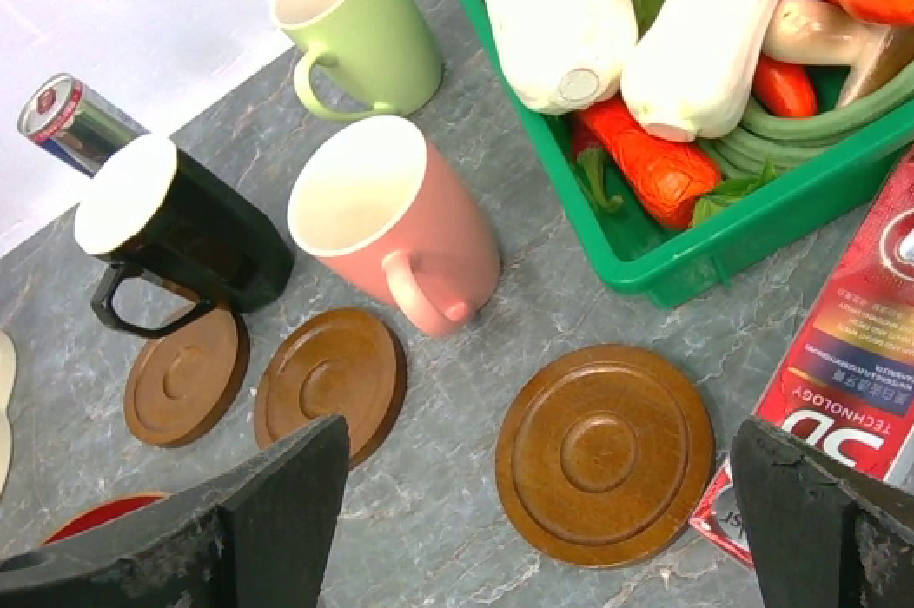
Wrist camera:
Panning which way, right or left, would bring the wooden coaster at pixel x=188, y=374 through the centre of the view before it exits? -> Left
Would turning the camera right reduce the error in centring the wooden coaster at pixel x=188, y=374? -> No
